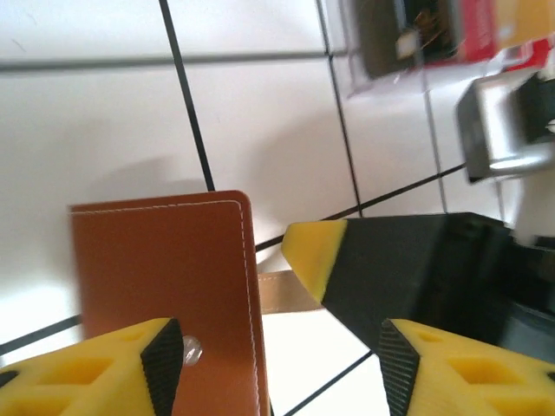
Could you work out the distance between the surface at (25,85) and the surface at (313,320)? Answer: Approximately 18.2 centimetres
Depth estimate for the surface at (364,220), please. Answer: Approximately 13.2 centimetres
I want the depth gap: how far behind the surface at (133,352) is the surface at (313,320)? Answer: Approximately 13.7 centimetres
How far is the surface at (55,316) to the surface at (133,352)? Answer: Approximately 8.7 centimetres
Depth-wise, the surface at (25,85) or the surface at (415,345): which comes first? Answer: The surface at (415,345)
